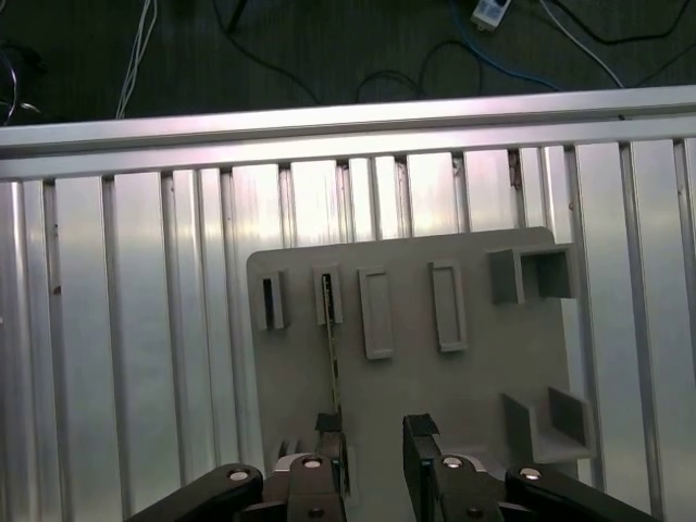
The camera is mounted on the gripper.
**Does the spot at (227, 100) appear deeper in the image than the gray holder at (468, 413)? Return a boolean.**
true

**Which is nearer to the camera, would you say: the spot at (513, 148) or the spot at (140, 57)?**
the spot at (513, 148)

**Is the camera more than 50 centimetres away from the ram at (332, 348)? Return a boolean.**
false

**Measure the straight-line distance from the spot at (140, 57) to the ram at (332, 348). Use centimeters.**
118.7 centimetres

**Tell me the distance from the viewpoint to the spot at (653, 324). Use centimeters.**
29.6 centimetres

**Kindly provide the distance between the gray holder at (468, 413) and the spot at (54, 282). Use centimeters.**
29.4 centimetres

